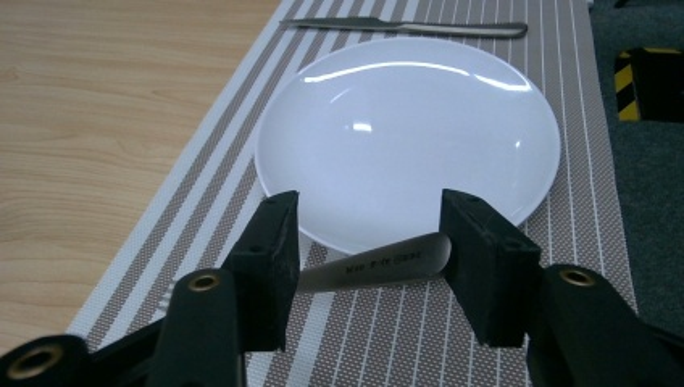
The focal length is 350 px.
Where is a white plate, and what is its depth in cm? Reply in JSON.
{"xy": [408, 116], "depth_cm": 26.5}
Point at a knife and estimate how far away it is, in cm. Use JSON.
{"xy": [494, 29], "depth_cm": 30.5}
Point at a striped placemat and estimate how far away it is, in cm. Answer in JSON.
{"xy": [373, 336], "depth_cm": 18.5}
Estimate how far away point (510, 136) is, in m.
0.24
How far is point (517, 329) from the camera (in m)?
0.07
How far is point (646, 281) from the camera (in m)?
0.75
